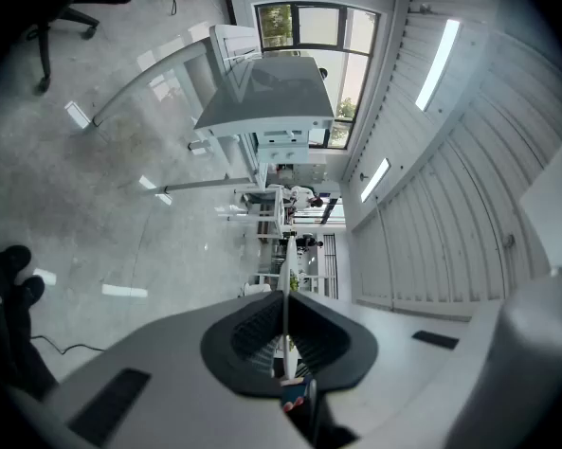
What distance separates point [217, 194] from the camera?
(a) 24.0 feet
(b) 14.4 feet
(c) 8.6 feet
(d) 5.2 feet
(d)
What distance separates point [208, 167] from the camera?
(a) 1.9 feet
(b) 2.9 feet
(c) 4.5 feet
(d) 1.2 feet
(c)
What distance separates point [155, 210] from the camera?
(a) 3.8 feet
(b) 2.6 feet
(b)
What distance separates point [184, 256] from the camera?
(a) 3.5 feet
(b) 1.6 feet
(a)
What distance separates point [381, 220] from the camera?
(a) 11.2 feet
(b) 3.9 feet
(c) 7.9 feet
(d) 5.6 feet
(c)
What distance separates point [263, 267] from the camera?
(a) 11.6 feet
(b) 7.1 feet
(a)
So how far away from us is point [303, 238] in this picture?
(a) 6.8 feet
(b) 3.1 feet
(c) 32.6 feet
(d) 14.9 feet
(d)
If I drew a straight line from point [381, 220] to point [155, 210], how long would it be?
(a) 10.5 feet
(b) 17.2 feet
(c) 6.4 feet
(a)
